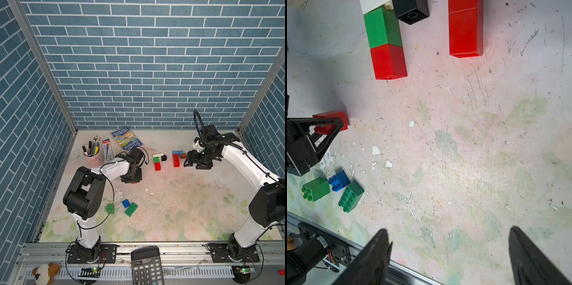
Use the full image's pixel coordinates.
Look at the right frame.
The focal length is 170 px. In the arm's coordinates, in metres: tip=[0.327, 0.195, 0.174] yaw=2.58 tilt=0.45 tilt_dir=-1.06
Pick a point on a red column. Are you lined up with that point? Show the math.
Red column: pixel (465, 15)
Where the gripper would land: (492, 145)
Offset right in the image ≈ -0.031 m
Offset up in the image ≈ 0.142 m
Image right, in the arm's axes = (cos(yaw), sin(yaw)) = (cos(2.58), sin(2.58)) = (-0.846, 0.533)
Image up, in the arm's axes = (-sin(yaw), cos(yaw)) = (-0.533, -0.846)
Move = offset right × image right + offset up × image up = -0.031 × (-0.846, 0.533) + 0.142 × (-0.533, -0.846) = (-0.049, -0.137) m
Goal = tip + move = (0.327, 0.195) + (-0.049, -0.137) = (0.278, 0.058) m
Length of the move = √((-0.049)² + (-0.137)²) = 0.145 m
Lined up (within 0.02 m)? 0.145 ≥ 0.02, so no
